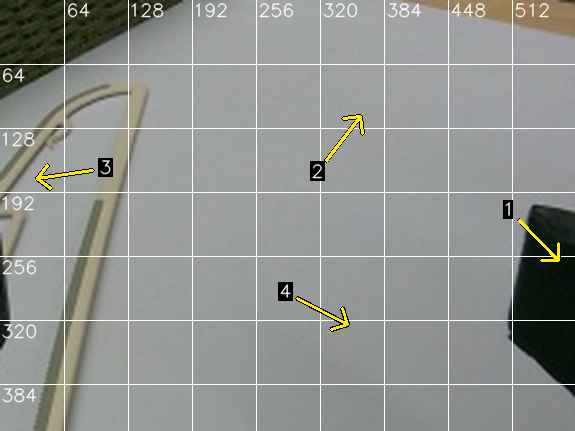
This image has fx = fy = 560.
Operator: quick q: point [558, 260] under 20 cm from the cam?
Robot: yes
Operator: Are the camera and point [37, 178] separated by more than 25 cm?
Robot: yes
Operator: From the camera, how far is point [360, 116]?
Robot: 36.1 cm
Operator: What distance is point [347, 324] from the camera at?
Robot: 25.2 cm
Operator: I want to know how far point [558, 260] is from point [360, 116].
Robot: 28.0 cm
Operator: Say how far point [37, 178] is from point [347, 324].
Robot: 21.6 cm
